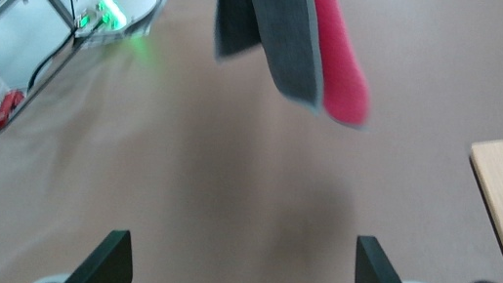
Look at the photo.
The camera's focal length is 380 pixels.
| the cloth @ x=278, y=4 depth along approach from the jaw tips (cm) | 14.7 |
| the cloth @ x=278, y=4 lateral side vs the fingertips | right |
